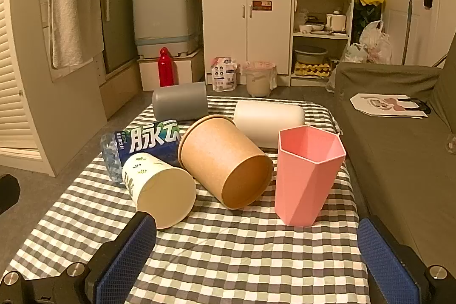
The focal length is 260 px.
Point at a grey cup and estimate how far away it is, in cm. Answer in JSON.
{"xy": [179, 107], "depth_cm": 46.0}
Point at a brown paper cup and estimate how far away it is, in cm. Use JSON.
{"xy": [226, 167], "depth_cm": 26.4}
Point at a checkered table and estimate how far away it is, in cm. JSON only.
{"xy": [241, 282], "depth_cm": 21.7}
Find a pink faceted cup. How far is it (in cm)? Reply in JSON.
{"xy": [307, 175], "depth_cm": 23.0}
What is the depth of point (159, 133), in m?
0.33
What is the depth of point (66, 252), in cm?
21.8
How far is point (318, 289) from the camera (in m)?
0.21
